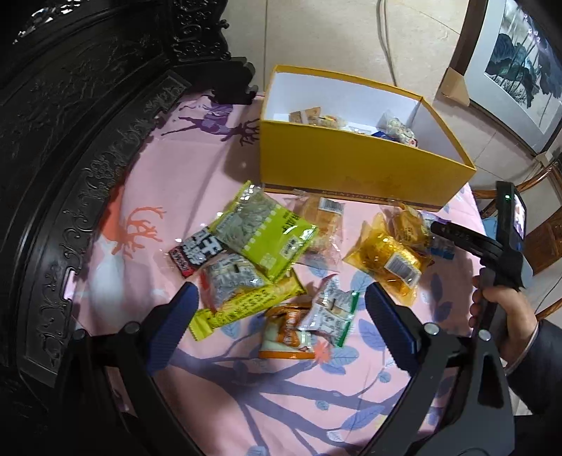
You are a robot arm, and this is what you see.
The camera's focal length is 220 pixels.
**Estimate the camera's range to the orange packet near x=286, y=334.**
0.197 m

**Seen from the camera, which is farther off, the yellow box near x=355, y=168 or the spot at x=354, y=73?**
the spot at x=354, y=73

